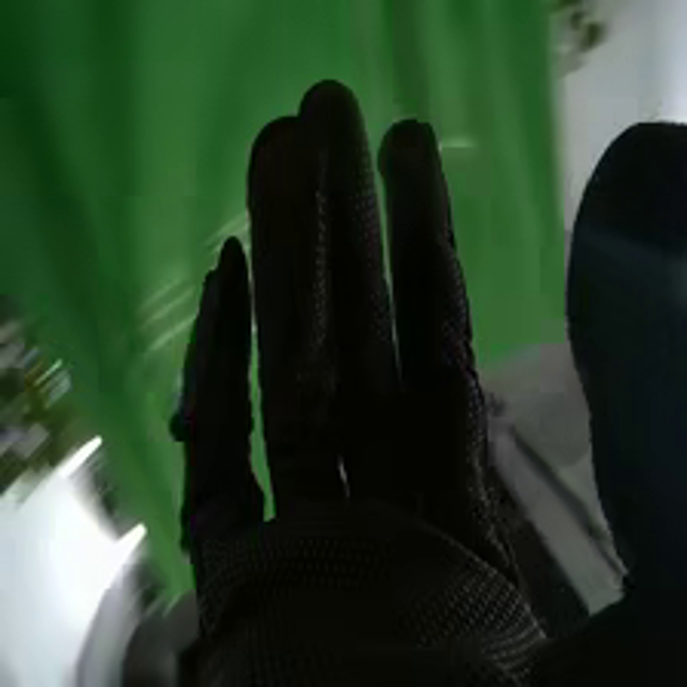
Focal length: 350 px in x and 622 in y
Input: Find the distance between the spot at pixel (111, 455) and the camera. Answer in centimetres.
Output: 121.4 cm
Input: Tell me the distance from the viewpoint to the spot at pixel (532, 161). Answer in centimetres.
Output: 134.5 cm
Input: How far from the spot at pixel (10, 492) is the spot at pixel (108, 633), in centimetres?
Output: 110.8 cm
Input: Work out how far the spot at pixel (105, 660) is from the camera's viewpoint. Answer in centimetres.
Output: 292.3 cm
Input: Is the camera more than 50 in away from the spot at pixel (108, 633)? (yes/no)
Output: yes
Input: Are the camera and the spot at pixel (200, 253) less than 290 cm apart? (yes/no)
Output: yes
